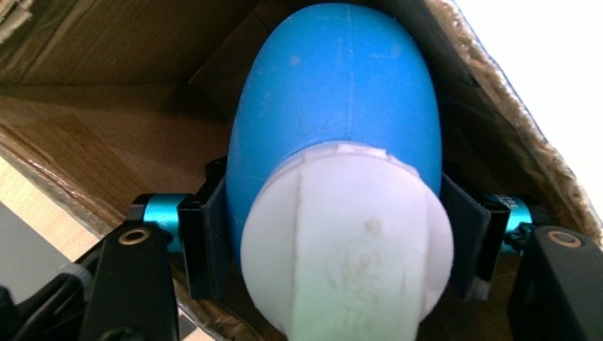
From this vantage point, how far off is the white cap at <334, 162>? Answer: approximately 5.8 cm
Which sits in front relative to the camera, pixel <150, 141> or pixel <215, 122>? Answer: pixel <150, 141>
depth from camera for pixel <485, 57> Answer: approximately 6.6 cm
Estimate the distance between the camera and pixel <366, 56>. Answer: approximately 7.6 cm
What's the camera's distance to pixel <589, 225>? Answer: approximately 7.2 cm
Measure the straight-line distance from pixel <150, 141> to the white cap at <334, 162>. Answer: approximately 9.6 cm
please estimate depth for pixel <472, 41> Answer: approximately 6.5 cm
